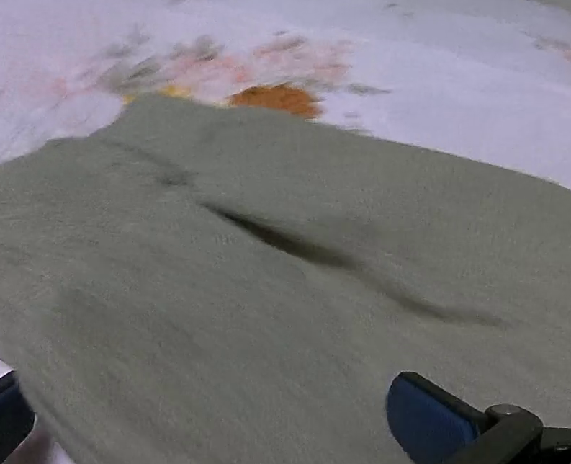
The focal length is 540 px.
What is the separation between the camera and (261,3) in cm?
55.2

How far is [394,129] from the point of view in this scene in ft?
1.114

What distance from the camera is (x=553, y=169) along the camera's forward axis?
0.326m

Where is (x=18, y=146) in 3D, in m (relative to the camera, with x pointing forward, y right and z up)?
(0.258, -0.139, 0.046)

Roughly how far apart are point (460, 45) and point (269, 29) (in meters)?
0.212

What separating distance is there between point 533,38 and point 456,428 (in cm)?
68.8

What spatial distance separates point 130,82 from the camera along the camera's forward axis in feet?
1.122

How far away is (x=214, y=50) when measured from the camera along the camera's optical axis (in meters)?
0.412

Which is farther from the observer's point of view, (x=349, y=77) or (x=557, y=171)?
(x=349, y=77)

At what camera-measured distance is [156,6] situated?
0.489m

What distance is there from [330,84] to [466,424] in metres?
0.317

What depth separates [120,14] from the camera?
45.9 centimetres

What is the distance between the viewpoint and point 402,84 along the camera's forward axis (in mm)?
406

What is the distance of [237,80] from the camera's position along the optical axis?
1.212 feet

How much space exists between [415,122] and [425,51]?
17.8 cm

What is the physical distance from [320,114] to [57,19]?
0.268 metres

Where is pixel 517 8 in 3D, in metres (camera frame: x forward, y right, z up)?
(0.841, 0.423, 0.394)

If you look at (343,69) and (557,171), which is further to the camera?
(343,69)

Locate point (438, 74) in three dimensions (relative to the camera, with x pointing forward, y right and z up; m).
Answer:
(0.436, 0.133, 0.133)

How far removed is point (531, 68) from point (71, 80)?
0.453 meters
